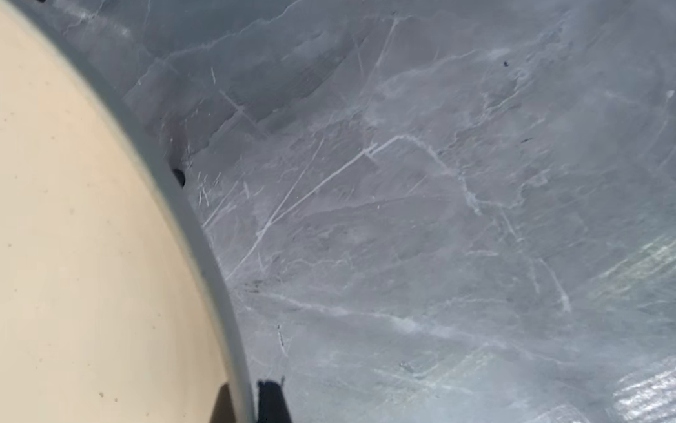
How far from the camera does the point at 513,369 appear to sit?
267 millimetres

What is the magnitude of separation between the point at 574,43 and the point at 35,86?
25.4cm

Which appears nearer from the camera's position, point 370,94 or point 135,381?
point 135,381

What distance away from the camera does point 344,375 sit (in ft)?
0.957

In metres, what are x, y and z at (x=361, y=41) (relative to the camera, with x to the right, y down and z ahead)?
(0.013, -0.101, 0.273)

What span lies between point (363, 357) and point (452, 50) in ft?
0.591

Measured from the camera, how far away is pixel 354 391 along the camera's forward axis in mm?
291

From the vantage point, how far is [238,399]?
82 mm

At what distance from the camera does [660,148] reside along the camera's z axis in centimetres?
24.2

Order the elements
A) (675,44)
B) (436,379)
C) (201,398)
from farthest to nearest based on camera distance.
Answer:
(436,379)
(675,44)
(201,398)

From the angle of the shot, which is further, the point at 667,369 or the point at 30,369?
the point at 667,369

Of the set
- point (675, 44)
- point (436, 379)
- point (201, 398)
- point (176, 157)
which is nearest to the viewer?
point (201, 398)

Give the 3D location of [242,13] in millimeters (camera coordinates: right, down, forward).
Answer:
(-69, -133, 293)

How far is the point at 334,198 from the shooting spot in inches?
11.23

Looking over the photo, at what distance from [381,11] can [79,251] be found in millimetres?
228

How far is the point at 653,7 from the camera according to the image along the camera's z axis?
23.8 centimetres

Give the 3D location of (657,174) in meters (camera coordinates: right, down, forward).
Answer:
(0.149, -0.019, 0.244)

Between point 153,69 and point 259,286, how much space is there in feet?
0.585

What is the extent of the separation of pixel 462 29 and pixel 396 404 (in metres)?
0.209

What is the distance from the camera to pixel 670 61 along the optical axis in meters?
0.238

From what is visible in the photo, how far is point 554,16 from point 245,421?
24.9cm

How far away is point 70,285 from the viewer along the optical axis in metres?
0.109

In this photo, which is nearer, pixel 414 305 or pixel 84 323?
pixel 84 323
